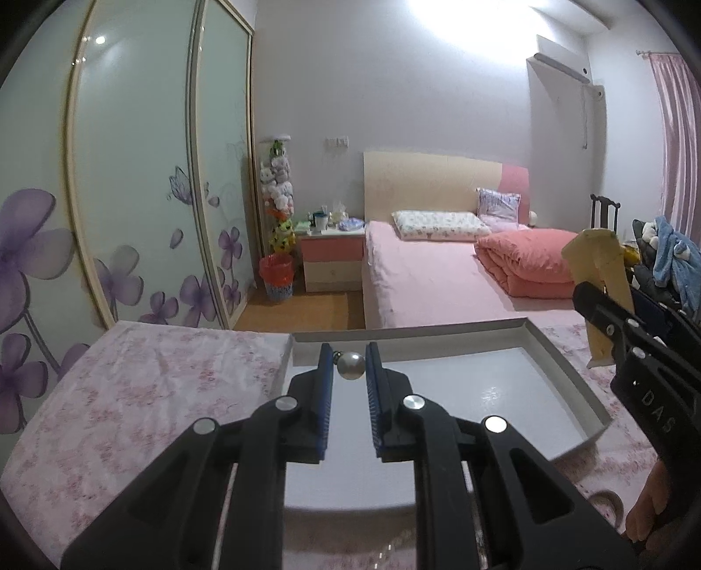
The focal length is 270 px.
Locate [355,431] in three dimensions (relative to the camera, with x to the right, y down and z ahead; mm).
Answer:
(5, 134, 222)

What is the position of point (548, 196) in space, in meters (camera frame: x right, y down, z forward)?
(1.877, -0.850, 1.935)

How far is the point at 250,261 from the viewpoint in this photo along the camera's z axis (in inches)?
78.79

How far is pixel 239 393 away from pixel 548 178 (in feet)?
9.140

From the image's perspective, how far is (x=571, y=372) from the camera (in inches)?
8.61

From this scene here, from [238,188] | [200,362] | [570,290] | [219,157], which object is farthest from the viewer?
[238,188]

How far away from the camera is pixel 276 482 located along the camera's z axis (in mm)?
45

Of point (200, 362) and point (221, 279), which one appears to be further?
point (221, 279)

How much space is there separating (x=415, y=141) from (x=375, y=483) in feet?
7.071

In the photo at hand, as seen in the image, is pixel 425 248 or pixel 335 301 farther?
pixel 335 301

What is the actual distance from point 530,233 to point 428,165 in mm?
1043

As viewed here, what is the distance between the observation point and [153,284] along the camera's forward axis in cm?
89.8

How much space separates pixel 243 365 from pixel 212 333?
0.096 m

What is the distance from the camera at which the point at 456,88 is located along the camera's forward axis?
1615 millimetres

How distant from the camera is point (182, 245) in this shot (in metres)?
1.118

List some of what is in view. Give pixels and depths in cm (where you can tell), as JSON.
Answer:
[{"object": "grey tray", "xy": [565, 377], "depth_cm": 22.6}, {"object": "round pearl earring", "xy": [351, 365], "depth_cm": 12.4}, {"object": "pink floral cloth", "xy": [131, 394], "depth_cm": 23.2}, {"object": "nightstand", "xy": [330, 263], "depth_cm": 190.5}, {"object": "pink bed", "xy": [438, 280], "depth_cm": 120.1}, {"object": "watch", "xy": [598, 272]}]

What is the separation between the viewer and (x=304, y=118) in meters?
1.765

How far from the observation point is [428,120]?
175.4 cm
